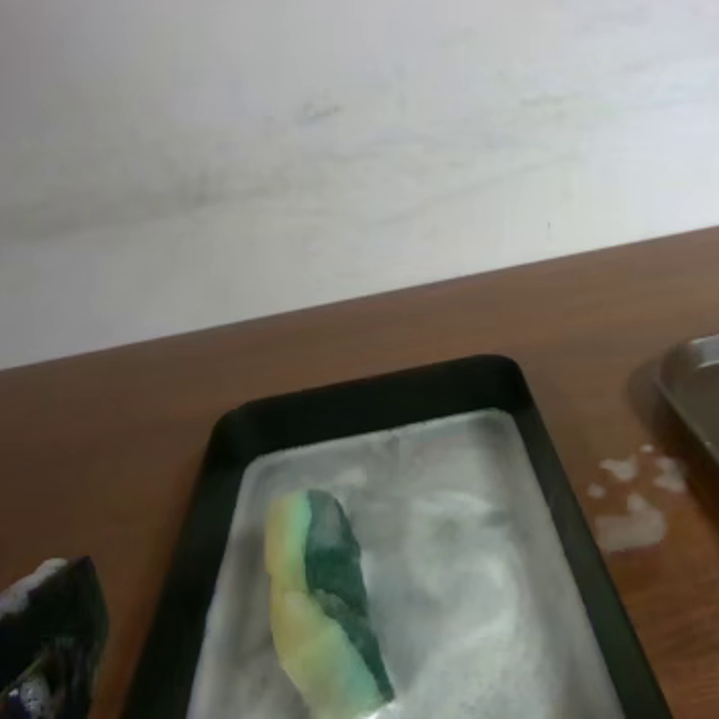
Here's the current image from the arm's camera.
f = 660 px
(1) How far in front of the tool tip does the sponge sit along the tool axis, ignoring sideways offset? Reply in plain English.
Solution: 9.9 centimeters forward.
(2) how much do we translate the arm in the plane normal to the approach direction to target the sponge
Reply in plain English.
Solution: 3.9 centimeters left and 12.7 centimeters down should do it.
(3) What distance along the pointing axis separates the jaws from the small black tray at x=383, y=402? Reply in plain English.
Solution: 29.3 centimeters from the fingertips.
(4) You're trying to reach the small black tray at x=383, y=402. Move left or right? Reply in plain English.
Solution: The small black tray at x=383, y=402? left.
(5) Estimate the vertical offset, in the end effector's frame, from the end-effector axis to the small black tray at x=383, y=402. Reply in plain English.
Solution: The gripper's vertical error to the small black tray at x=383, y=402, expressed in its own frame, is 14.0 centimeters down.
